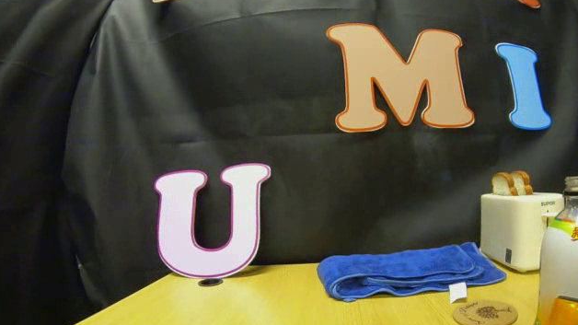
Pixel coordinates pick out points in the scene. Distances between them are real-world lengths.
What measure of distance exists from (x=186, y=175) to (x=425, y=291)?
0.608 m

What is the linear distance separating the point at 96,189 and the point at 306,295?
56.8 cm

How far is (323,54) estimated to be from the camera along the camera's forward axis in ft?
2.265

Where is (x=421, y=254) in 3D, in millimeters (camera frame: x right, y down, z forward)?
(257, 200, 506)

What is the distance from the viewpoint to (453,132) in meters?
0.627

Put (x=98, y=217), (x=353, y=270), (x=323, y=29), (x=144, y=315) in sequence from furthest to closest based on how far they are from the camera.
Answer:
(x=323, y=29) → (x=98, y=217) → (x=353, y=270) → (x=144, y=315)

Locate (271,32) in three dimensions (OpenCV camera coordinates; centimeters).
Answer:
(-5.7, -39.5, 72.1)

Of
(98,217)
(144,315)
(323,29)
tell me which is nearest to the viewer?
(144,315)

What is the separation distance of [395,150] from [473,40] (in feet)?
1.434

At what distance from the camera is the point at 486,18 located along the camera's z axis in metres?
0.622

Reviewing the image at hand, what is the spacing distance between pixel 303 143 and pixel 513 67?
2.037ft

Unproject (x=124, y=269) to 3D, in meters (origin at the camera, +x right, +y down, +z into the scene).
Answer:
(-0.425, 0.277, 0.614)

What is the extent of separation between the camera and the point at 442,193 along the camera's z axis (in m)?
0.620

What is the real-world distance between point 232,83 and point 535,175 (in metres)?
0.826

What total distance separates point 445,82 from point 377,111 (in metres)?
0.206

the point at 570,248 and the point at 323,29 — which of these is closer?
the point at 570,248

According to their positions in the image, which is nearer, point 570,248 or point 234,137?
point 570,248

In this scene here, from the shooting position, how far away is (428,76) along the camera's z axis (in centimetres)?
64.3

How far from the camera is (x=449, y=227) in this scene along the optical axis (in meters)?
0.602

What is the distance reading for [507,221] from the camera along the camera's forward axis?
42.2cm

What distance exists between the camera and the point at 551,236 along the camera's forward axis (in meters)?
0.128

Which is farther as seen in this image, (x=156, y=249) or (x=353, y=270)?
(x=156, y=249)

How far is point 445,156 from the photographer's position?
623 mm
